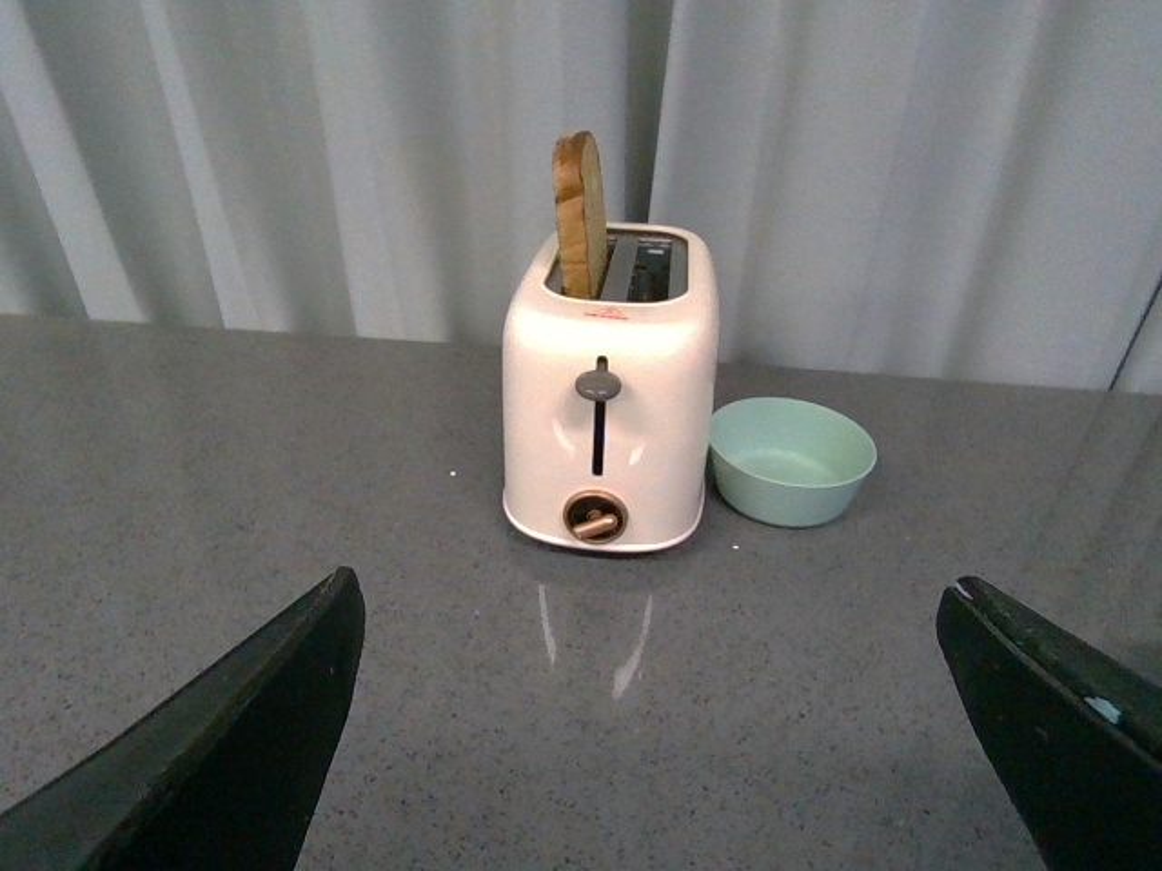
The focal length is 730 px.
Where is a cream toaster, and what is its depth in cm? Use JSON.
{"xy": [607, 372], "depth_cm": 37.2}
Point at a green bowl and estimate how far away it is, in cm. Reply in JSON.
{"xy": [792, 461], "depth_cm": 57.4}
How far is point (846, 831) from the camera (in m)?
0.318
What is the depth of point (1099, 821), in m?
0.074
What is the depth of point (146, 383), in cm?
68.0
